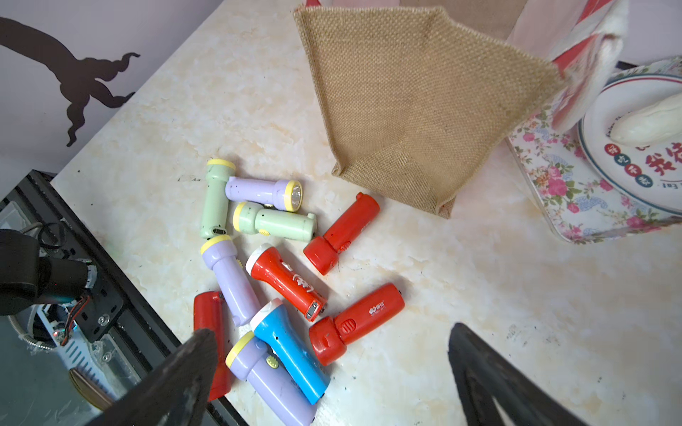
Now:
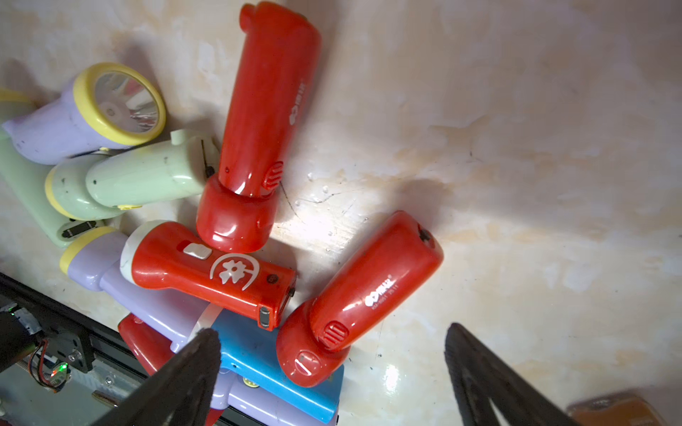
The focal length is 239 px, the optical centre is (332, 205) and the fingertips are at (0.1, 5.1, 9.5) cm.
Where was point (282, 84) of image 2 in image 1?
[362, 218]
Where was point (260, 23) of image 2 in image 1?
[362, 198]
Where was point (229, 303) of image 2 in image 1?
[292, 298]
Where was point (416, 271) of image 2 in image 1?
[394, 305]
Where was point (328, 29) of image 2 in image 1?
[380, 209]
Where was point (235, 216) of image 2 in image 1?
[326, 254]
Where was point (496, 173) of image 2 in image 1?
[429, 283]
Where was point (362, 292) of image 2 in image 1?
[368, 306]
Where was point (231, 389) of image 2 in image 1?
[255, 365]
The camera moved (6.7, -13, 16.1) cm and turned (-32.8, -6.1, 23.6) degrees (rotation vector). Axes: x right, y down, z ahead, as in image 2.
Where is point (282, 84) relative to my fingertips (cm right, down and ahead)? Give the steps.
Match in image 1: (362, 218)
Lens distortion: small
With the camera's turn undone = (362, 218) rotated by (32.8, 6.1, -23.6) degrees = (367, 49)
Parallax in x = 367 - 282 = 85 px
Pixels from centre = 367 - 332 = 35 px
Depth = (focal length × move right - pixels from centre × move ahead) / parallax = (239 × 6.7 - 35 × 16.1) / 85 = (1601.3 - 563.5) / 85 = 1037.8 / 85 = 12.2 cm
Right of the camera ≈ -2.5 cm
Down from the camera ≈ -5.7 cm
Offset = (right, down, depth) - fingertips = (-2.5, -5.7, 12.2) - (0.1, 5.1, 9.5) = (-2.6, -10.8, 2.7) cm
Would closing now pinch that exact spot? no
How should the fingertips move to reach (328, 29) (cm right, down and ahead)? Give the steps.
Match in image 1: (380, 209)
Lens distortion: small
With the camera's turn undone = (380, 209) rotated by (32.8, 6.1, -23.6) degrees = (384, 26)
Parallax in x = 384 - 328 = 56 px
Pixels from centre = 384 - 332 = 52 px
Depth = (focal length × move right - pixels from centre × move ahead) / parallax = (239 × 6.7 - 52 × 16.1) / 56 = (1601.3 - 837.2) / 56 = 764.1 / 56 = 13.6 cm
Right of the camera ≈ -0.2 cm
Down from the camera ≈ -9.3 cm
Offset = (right, down, depth) - fingertips = (-0.2, -9.3, 13.6) - (0.1, 5.1, 9.5) = (-0.3, -14.4, 4.1) cm
Would closing now pinch that exact spot? no
